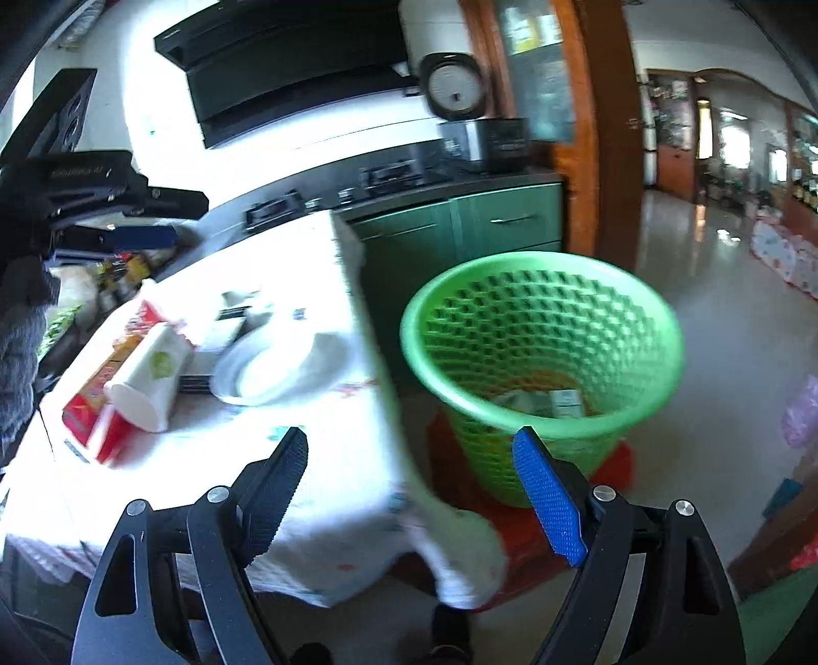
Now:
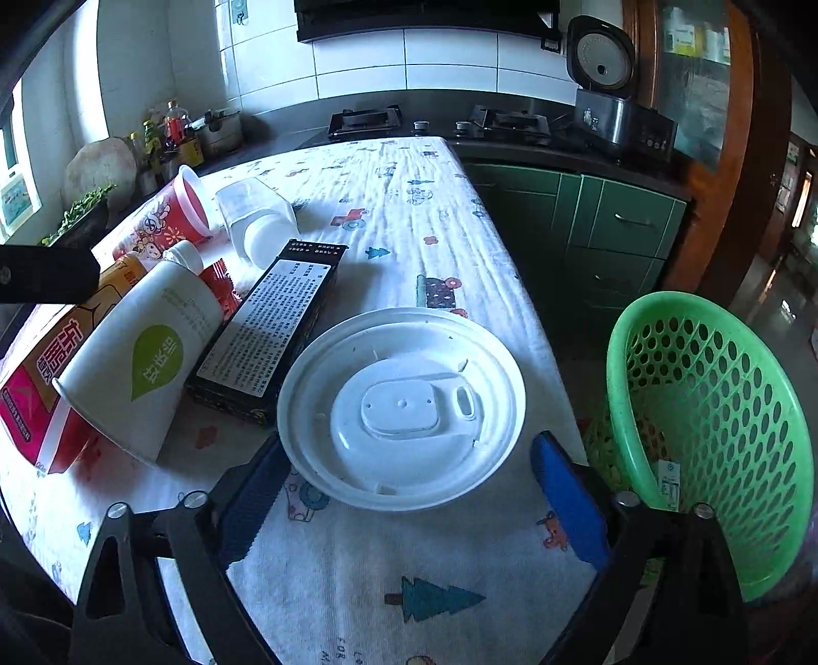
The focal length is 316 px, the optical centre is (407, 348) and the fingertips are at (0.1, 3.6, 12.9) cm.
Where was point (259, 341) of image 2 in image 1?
[211, 355]
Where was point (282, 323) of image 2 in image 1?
[221, 346]
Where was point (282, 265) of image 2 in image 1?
[218, 323]
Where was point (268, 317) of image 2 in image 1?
[214, 346]
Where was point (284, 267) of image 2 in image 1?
[219, 323]
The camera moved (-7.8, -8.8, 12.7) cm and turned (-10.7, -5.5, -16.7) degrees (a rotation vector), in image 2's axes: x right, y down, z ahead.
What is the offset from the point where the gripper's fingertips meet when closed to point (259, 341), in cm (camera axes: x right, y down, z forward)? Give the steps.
In image 1: (211, 355)
Lens distortion: too large to triangulate
Depth ≈ 13.6 cm
Right of the camera ≈ -6.9 cm
Down from the camera ≈ -0.3 cm
From the fingertips = (right, down, depth) - fingertips = (-6.9, -0.3, 13.6) - (0.1, 3.6, 12.9) = (-7.0, -3.9, 0.7) cm
Between the fingers? no
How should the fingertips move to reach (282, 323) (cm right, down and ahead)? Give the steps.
In image 1: (221, 346)
Lens distortion: too large to triangulate
Depth ≈ 14.6 cm
Right of the camera ≈ -6.1 cm
Down from the camera ≈ -1.2 cm
From the fingertips = (right, down, depth) - fingertips = (-6.1, -1.2, 14.6) - (0.1, 3.6, 12.9) = (-6.2, -4.8, 1.7) cm
Between the fingers? no
